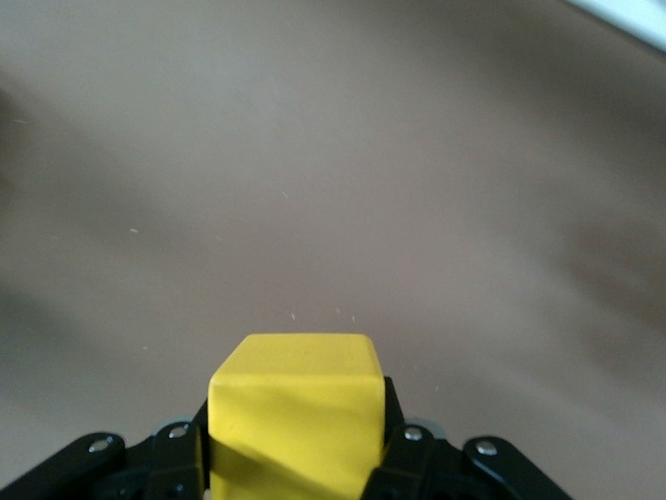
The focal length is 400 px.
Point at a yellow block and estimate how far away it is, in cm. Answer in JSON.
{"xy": [297, 398], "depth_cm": 11.4}
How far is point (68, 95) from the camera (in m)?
0.475
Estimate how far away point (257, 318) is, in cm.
48.9
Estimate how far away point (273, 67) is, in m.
0.454
